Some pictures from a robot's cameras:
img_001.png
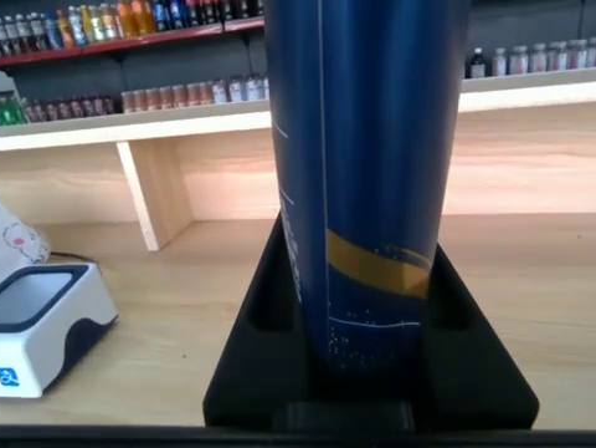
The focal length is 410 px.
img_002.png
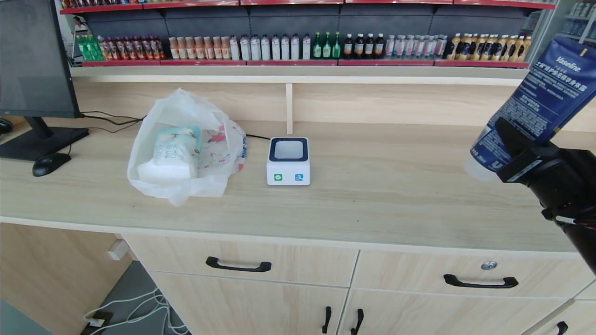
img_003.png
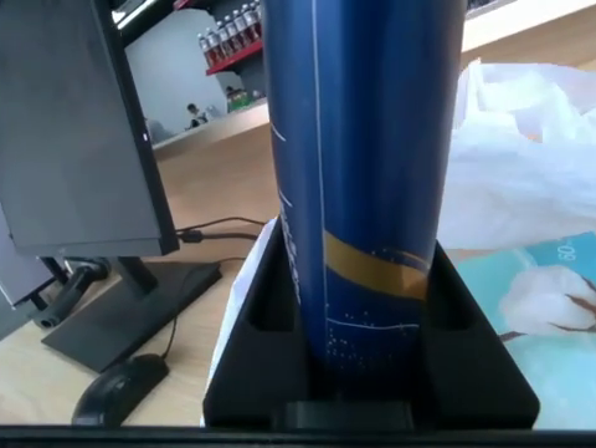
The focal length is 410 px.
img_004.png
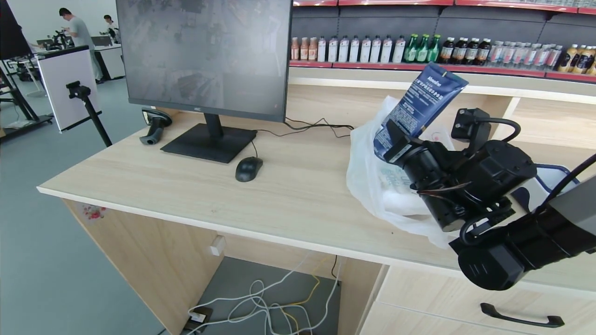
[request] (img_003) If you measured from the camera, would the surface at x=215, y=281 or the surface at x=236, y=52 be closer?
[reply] The surface at x=215, y=281.
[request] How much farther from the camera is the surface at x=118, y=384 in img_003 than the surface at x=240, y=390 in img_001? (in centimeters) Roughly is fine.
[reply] 30 cm.
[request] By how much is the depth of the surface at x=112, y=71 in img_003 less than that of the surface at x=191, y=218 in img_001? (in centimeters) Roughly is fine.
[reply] 35 cm.
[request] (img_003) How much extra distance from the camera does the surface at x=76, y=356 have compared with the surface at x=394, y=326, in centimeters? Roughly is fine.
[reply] 42 cm.
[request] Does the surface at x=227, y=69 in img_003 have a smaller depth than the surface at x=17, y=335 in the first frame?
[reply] Nope.
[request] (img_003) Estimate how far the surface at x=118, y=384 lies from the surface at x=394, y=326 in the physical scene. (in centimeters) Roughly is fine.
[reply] 37 cm.
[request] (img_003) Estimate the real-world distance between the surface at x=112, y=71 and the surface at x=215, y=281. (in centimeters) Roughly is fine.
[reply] 28 cm.
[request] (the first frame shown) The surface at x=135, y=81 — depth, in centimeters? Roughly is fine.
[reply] 233 cm.
